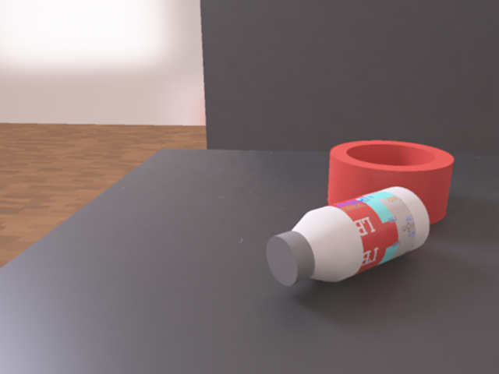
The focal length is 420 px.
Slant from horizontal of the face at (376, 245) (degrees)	82°
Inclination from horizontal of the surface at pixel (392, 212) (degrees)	41°
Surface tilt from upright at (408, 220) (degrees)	29°
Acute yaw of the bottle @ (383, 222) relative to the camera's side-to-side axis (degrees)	33°
